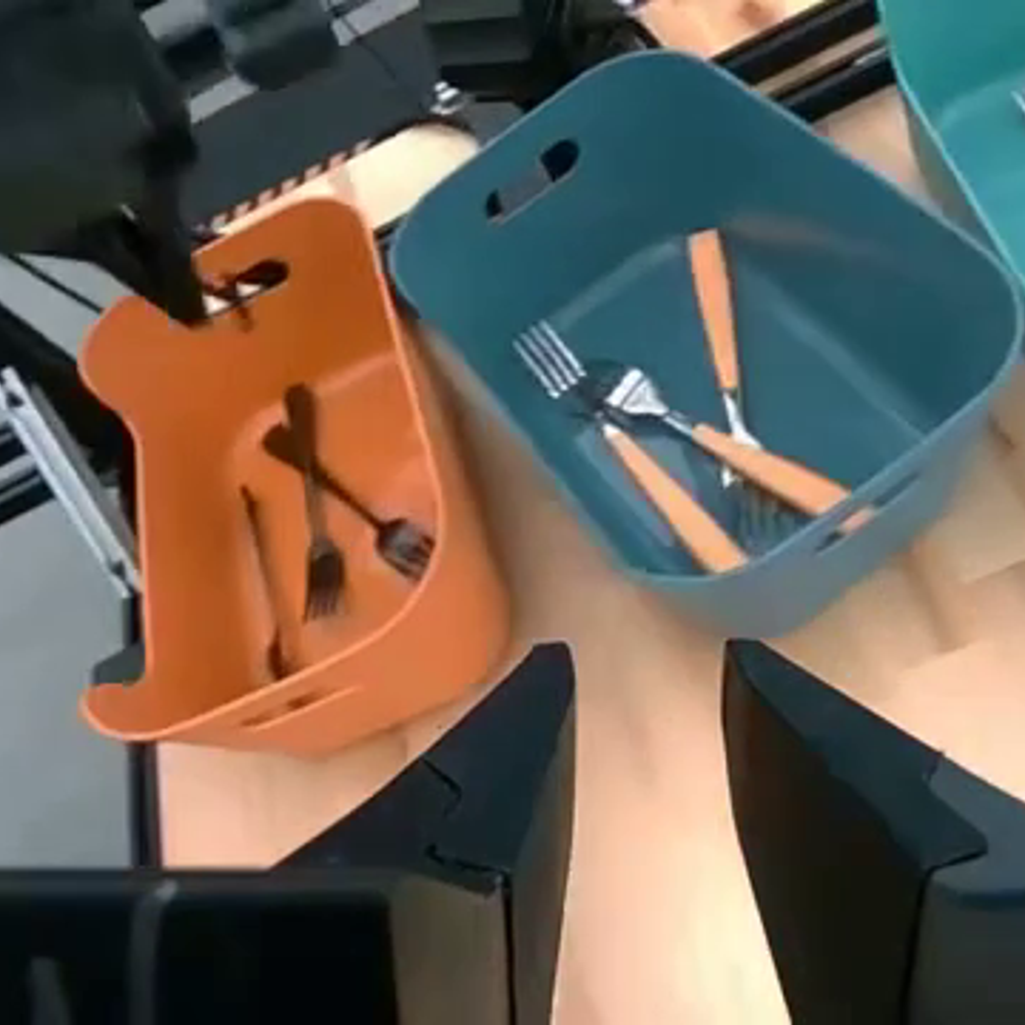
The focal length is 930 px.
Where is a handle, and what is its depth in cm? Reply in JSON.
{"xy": [707, 542], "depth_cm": 45.2}
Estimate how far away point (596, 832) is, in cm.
41.8
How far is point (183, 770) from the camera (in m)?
0.506
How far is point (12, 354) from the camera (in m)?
0.528
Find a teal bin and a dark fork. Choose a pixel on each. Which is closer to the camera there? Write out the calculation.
Teal bin: at (656, 155), depth ≈ 50.0 cm
Dark fork: at (303, 408), depth ≈ 58.6 cm
Compare the depths: 50.0 < 58.6
Answer: teal bin
